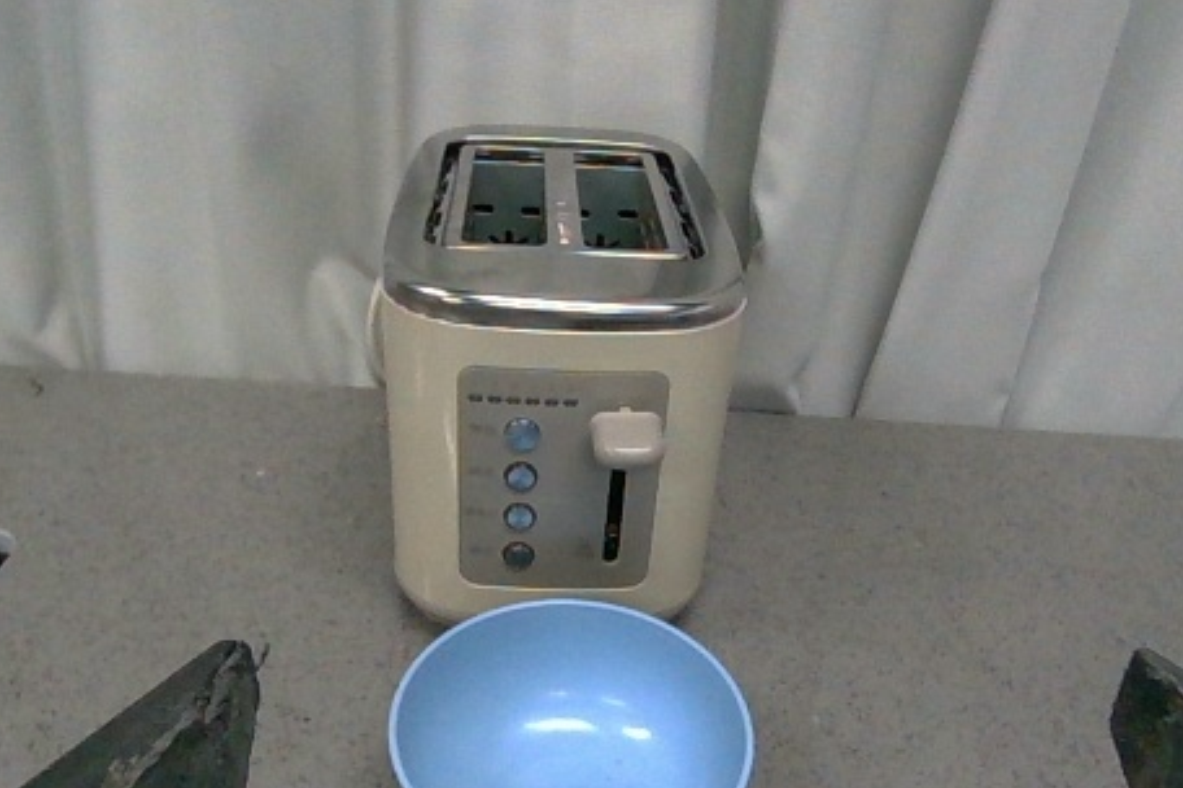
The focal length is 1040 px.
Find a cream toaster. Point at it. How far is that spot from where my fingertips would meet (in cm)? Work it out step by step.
Where the fingertips would meet: pixel (684, 677), depth ~ 10.2 cm
Cream toaster: pixel (561, 281), depth ~ 40.9 cm
Forward = object depth - fingertip depth = 40.9 - 10.2 = 30.7 cm
Right of the fingertips ~ -1.7 cm
Down from the fingertips ~ -10.1 cm
Straight-line distance = sqrt(forward**2 + right**2 + down**2) = sqrt(30.7**2 + (-1.7)**2 + (-10.1)**2) = 32.4 cm
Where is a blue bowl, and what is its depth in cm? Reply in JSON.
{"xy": [572, 740], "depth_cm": 44.4}
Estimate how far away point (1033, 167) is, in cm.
59.9
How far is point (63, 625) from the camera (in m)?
0.498
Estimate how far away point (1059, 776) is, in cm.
45.3
